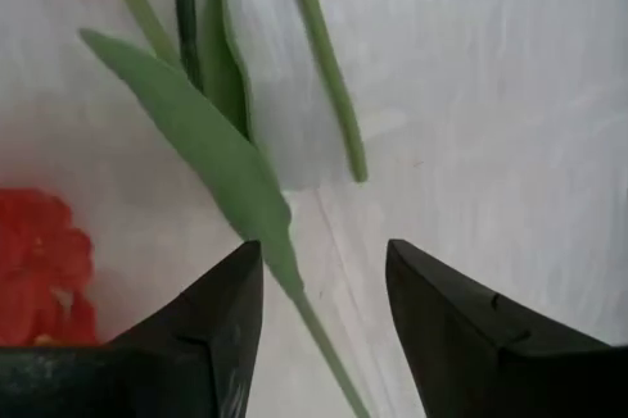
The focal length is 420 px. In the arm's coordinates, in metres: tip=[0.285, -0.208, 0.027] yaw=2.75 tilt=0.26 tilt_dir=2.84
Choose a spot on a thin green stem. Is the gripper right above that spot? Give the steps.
Thin green stem: pixel (301, 300)
Going straight down, the gripper lands at: (292, 214)
Offset right in the picture ≈ 0.004 m
Offset up in the picture ≈ -0.035 m
Picture right, in the arm's axes = (cos(yaw), sin(yaw)) = (cos(2.75), sin(2.75)) = (-0.924, 0.382)
Picture up, in the arm's axes = (-sin(yaw), cos(yaw)) = (-0.382, -0.924)
Move = offset right × picture right + offset up × picture up = 0.004 × (-0.924, 0.382) + (-0.035) × (-0.382, -0.924) = (0.010, 0.034) m
Goal = tip + move = (0.285, -0.208) + (0.010, 0.034) = (0.295, -0.174) m
Distance to move = √(0.010² + 0.034²) = 0.035 m
Lined up (within 0.02 m)? 0.035 ≥ 0.02, so no
